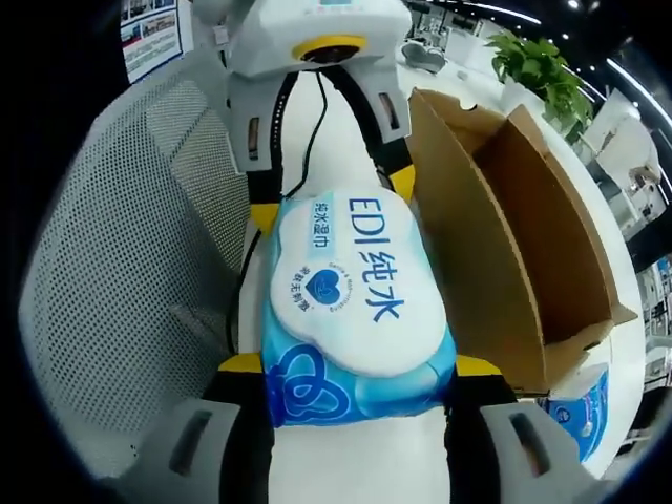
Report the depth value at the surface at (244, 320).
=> 15.0cm
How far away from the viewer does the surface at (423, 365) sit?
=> 7.5cm
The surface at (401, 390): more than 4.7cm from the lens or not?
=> yes
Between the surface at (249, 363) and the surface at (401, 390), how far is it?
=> 6.5cm
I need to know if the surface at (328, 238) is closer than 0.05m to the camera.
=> no
